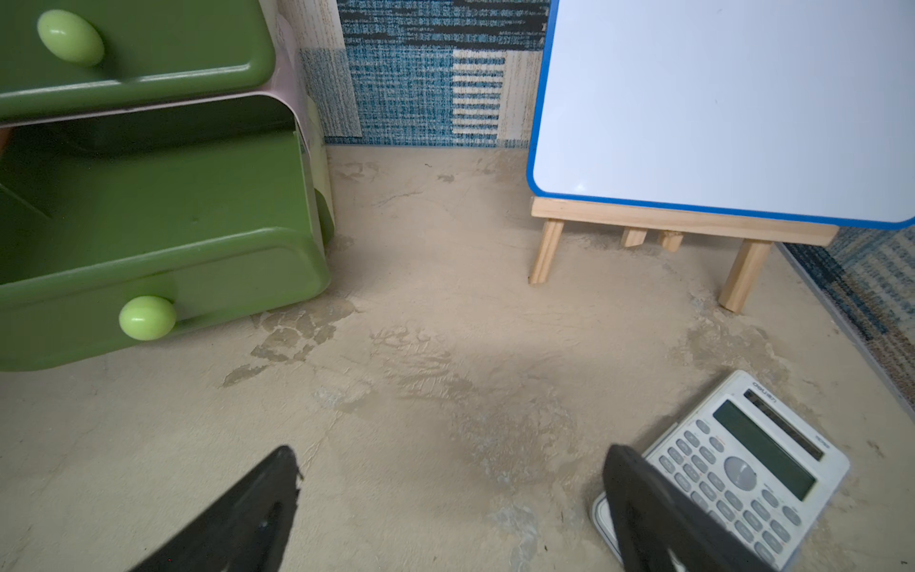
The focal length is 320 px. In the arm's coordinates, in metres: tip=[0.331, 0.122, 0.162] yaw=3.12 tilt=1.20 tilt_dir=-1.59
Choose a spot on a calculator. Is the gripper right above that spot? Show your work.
Calculator: pixel (743, 460)
Going straight down, the gripper lands at: (453, 536)
Error right in the image ≈ 0.197 m
Error up in the image ≈ 0.040 m
Image right, in the arm's axes = (cos(yaw), sin(yaw)) = (cos(3.12), sin(3.12)) = (-1.000, 0.022)
Image up, in the arm's axes = (-sin(yaw), cos(yaw)) = (-0.022, -1.000)
Move = error right * image right + error up * image up = 0.197 * (-1.000, 0.022) + 0.040 * (-0.022, -1.000) = (-0.198, -0.036) m
Target = tip + move = (0.331, 0.122) + (-0.198, -0.036) = (0.133, 0.086) m
Distance to move = sqrt((-0.198)^2 + (-0.036)^2) = 0.201 m
Lined up (within 0.02 m)? 0.201 >= 0.02, so no
